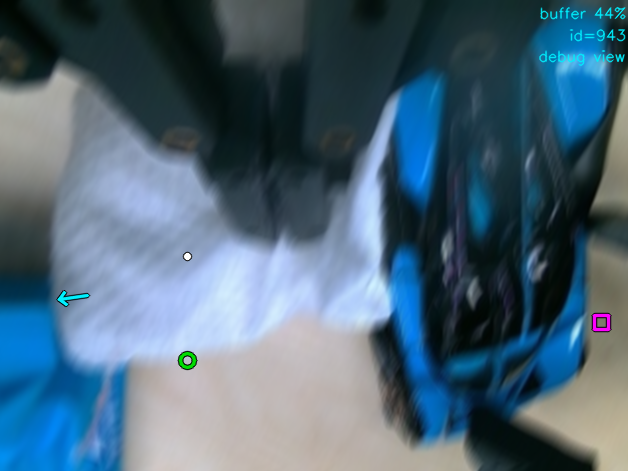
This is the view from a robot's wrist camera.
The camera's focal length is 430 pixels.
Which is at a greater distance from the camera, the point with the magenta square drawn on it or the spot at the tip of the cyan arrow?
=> The point with the magenta square drawn on it
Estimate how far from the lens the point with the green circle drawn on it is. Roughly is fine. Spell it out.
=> Thirteen centimetres
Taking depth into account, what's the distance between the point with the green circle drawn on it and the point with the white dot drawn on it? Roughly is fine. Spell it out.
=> Six centimetres
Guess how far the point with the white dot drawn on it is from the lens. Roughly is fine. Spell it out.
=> Nine centimetres
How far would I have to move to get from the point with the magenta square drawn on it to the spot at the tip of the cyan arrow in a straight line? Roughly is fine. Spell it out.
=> Nineteen centimetres
